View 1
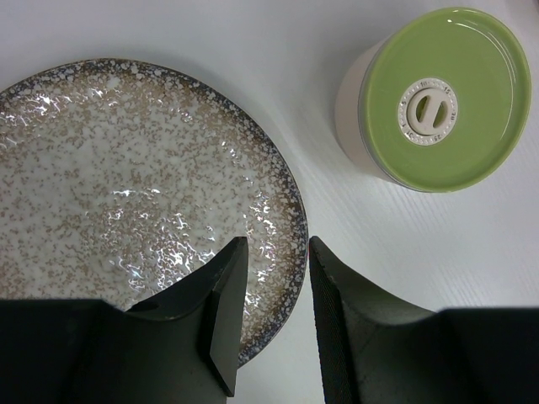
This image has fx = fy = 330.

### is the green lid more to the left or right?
right

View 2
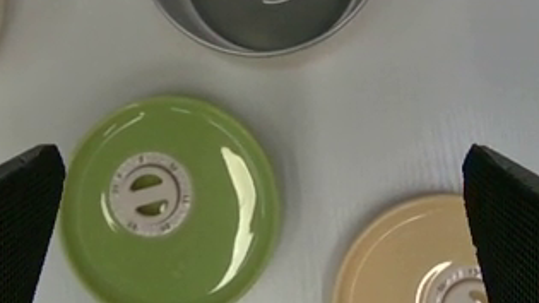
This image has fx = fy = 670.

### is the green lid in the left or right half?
left

